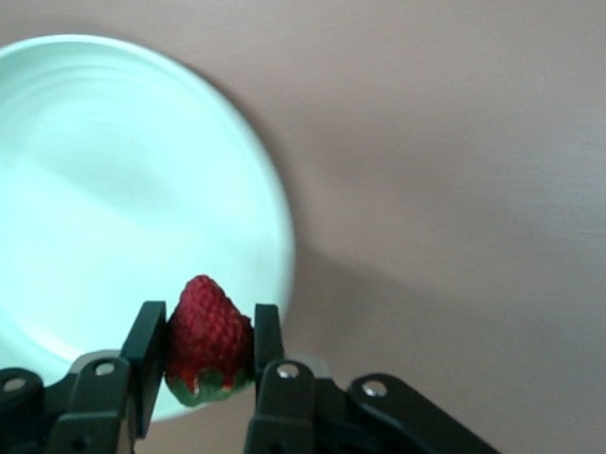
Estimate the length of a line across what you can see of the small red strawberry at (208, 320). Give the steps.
Real span ≈ 3.6 cm
Endpoints: (208, 277), (208, 401)
Span in pixels = 401 − 277 = 124 px
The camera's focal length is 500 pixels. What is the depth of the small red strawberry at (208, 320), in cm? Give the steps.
Distance = focal length × real span / span in pixels = 500 × 3.6 / 124 = 14.5 cm
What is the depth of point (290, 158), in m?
0.244
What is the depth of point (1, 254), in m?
0.276
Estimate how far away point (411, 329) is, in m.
0.251
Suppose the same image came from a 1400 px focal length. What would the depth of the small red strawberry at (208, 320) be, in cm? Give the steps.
Distance = focal length × real span / span in pixels = 1400 × 3.6 / 124 = 40.6 cm
